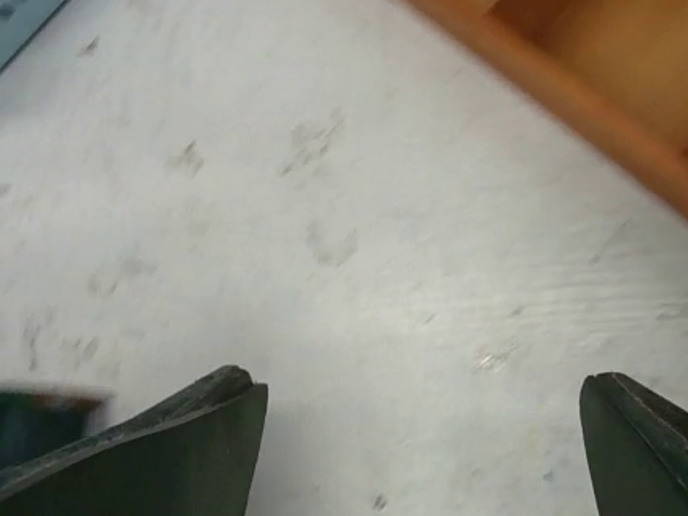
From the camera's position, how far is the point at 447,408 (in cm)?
27.5

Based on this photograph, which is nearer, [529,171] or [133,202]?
[529,171]

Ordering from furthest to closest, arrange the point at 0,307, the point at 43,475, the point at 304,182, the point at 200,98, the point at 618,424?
the point at 0,307, the point at 200,98, the point at 304,182, the point at 618,424, the point at 43,475

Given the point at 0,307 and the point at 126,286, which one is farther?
the point at 0,307

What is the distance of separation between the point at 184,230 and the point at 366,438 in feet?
0.447

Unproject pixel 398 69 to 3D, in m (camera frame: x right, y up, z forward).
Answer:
(0.025, 0.083, 0.310)

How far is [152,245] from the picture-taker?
13.98 inches

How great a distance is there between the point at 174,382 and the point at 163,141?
120 millimetres

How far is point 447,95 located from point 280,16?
9.8 centimetres

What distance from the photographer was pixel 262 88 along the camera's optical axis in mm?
340

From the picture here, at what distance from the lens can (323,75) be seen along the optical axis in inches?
12.86

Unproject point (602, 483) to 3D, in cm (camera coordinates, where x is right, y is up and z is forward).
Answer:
(5.0, -4.3, 12.6)

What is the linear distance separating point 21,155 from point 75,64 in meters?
0.058

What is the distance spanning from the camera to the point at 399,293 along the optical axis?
0.292 meters

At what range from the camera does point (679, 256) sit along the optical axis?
244 millimetres

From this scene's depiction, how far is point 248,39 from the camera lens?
34.9 cm

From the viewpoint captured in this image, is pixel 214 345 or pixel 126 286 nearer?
pixel 214 345

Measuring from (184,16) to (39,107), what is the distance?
0.330 feet

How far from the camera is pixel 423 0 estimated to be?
10.71 inches

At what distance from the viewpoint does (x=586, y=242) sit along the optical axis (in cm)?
26.1

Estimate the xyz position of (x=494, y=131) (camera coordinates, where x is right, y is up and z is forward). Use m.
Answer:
(0.063, 0.052, 0.285)

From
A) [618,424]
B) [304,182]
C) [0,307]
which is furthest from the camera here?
[0,307]

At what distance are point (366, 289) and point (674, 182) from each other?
13.7 cm
